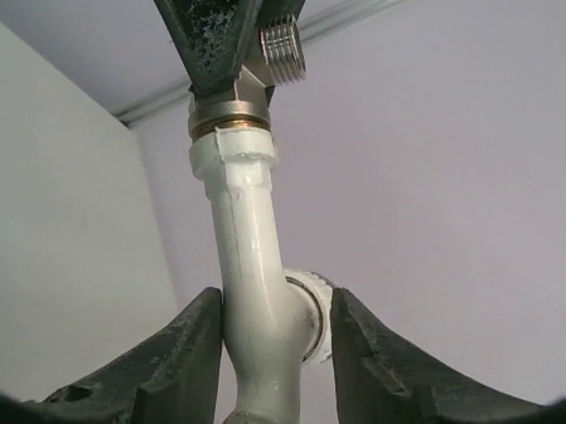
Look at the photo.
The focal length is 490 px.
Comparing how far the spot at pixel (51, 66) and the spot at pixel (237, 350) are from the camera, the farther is the spot at pixel (51, 66).
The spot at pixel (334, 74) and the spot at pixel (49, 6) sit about 47.3 cm from each other.
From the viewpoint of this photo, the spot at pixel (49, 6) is 74.4 cm away.
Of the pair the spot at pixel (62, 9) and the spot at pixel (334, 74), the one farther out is the spot at pixel (334, 74).
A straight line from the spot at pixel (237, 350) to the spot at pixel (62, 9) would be 77.8 cm long.
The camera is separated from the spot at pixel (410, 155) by 82.1 cm.
